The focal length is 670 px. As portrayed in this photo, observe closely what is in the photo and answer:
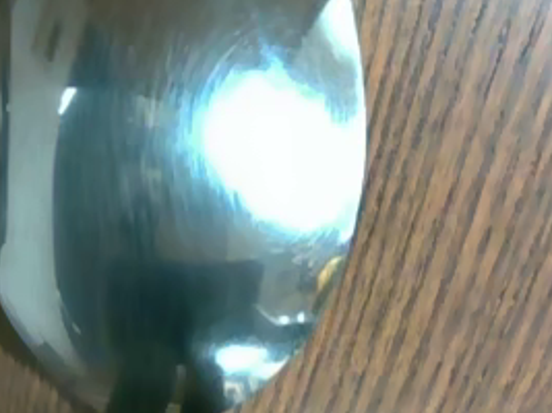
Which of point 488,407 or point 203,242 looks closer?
point 203,242

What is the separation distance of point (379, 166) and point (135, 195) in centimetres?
3.0

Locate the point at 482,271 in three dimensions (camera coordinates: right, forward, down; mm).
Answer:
(26, 92, 8)

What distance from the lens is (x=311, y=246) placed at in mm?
79

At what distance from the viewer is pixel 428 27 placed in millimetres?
81

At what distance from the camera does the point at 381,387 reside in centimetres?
9.6

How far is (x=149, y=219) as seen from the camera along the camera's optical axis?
74 millimetres

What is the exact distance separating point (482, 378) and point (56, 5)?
0.074 metres

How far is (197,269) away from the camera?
0.076m

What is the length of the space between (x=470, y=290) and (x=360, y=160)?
2.6 centimetres

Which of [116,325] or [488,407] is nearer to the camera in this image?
[116,325]

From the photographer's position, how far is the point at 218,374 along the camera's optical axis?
8.1 cm

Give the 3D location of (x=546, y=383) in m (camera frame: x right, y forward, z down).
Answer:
(0.036, 0.099, 0.024)

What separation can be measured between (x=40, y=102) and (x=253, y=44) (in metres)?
0.024

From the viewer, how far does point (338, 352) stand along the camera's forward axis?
0.305ft

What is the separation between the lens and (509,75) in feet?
0.274
